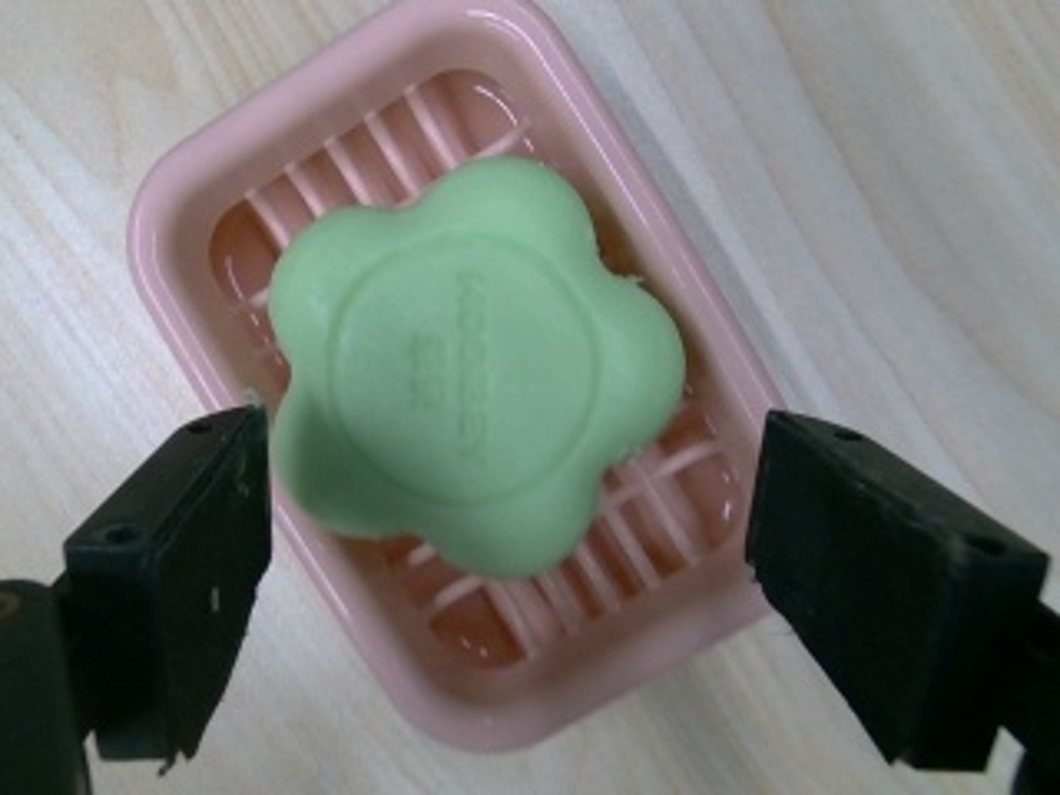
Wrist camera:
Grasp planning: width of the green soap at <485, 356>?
Approx. 5.6 cm.
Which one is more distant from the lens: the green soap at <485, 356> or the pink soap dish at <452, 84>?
The pink soap dish.
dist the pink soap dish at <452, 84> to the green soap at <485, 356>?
Approx. 6.0 cm.
